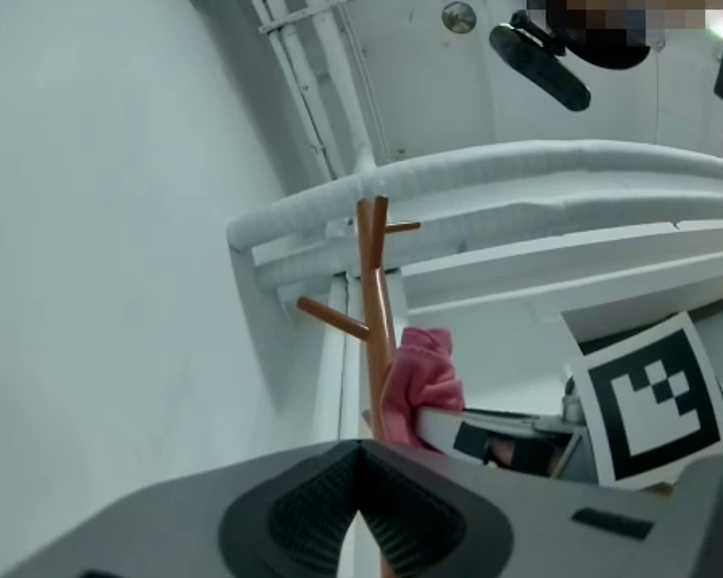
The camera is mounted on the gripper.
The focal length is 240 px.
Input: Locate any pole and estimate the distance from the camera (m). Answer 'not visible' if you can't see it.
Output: x=375, y=314, 0.250 m
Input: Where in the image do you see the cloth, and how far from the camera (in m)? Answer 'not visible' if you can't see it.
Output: x=419, y=380, 0.174 m
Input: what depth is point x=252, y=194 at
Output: 0.934 m
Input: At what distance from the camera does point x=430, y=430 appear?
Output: 0.149 m
